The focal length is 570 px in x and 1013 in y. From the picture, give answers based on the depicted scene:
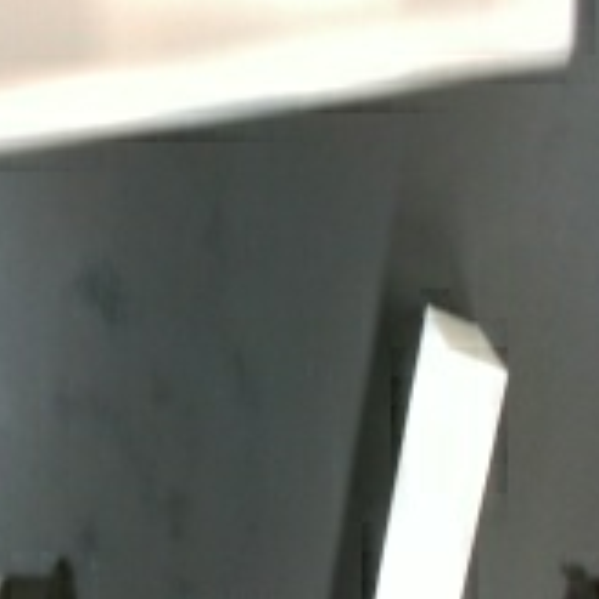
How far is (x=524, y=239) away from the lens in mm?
222

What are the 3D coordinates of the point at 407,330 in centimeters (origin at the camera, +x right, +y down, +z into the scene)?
(4.2, 0.7, 22.5)

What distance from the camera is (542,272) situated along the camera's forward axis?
224mm

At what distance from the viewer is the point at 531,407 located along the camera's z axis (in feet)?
0.763

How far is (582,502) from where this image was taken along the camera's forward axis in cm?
24.0

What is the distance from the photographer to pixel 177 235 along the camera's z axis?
8.43 inches

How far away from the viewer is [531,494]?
0.783 ft

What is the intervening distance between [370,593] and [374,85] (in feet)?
0.386

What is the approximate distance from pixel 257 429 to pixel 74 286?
0.250 ft

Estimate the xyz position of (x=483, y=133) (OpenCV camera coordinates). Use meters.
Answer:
(0.067, -0.034, 0.215)

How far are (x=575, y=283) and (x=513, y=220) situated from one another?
29mm

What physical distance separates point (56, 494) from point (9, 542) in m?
0.023

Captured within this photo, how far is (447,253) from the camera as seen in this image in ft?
0.726

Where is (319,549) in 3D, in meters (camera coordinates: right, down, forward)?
(0.008, 0.058, 0.238)

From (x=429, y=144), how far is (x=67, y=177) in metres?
0.132

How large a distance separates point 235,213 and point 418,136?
0.226 feet

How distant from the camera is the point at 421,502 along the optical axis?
21.8cm

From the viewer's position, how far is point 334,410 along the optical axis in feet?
0.751
